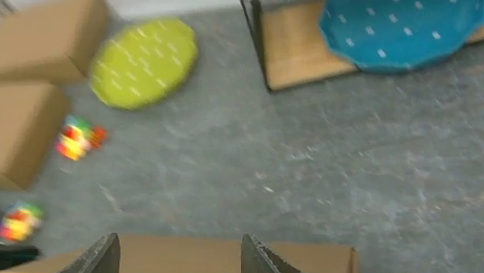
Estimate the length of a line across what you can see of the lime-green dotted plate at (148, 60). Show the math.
True size ≈ 19.1 cm
Edge pixels: (100, 98), (189, 27)
Size in pixels = √((189 − 100)² + (98 − 27)²) = 114 px
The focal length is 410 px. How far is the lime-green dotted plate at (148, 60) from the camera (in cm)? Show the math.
Distance = focal length × true size ÷ size in pixels = 410 × 19.1 ÷ 114 = 68.7 cm
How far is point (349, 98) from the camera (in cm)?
53.3
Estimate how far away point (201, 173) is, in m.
0.563
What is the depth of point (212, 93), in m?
0.629
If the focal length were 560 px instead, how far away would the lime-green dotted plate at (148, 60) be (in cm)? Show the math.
Distance = focal length × true size ÷ size in pixels = 560 × 19.1 ÷ 114 = 93.8 cm
